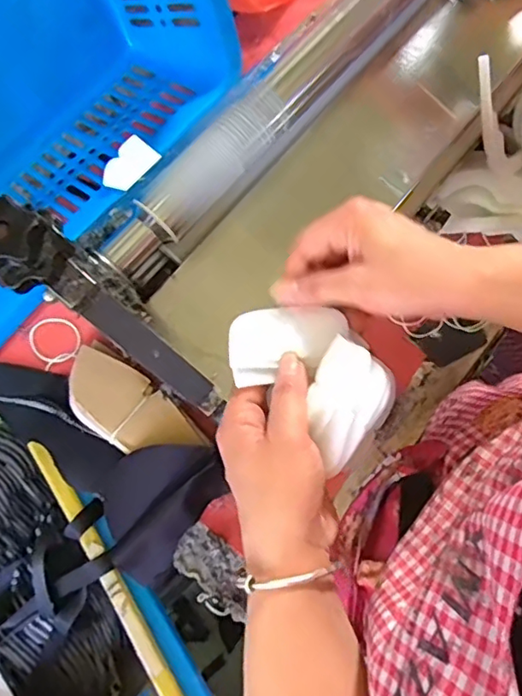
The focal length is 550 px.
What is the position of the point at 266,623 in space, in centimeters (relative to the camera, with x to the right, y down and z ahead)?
(0.5, 13.9, 29.7)

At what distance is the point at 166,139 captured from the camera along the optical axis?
0.635 metres

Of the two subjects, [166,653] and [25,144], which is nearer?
[166,653]

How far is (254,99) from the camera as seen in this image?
1.318ft

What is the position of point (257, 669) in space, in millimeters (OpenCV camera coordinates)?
(0, 158, 293)

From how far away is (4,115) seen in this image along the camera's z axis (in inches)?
25.70

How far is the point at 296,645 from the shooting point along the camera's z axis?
29.3 cm

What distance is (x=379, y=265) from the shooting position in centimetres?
32.3

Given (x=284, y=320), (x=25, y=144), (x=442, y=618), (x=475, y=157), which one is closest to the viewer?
(x=442, y=618)

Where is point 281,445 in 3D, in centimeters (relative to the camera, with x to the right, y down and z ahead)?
(1.3, 5.3, 31.8)

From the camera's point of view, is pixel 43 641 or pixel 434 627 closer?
pixel 434 627

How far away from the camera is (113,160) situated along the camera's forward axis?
62.0cm

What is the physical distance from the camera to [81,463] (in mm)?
598

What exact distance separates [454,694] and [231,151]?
35.2 centimetres

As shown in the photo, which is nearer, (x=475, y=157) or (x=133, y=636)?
(x=475, y=157)

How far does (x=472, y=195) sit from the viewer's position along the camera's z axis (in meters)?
0.561

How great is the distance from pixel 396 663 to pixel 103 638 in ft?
1.814

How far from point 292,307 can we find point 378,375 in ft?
0.243

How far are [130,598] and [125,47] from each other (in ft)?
2.115

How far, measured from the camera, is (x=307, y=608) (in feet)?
0.981

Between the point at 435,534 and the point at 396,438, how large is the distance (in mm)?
271

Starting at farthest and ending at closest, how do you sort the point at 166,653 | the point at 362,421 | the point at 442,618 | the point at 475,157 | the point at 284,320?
the point at 166,653
the point at 475,157
the point at 284,320
the point at 362,421
the point at 442,618

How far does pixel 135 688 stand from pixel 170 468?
0.336 m
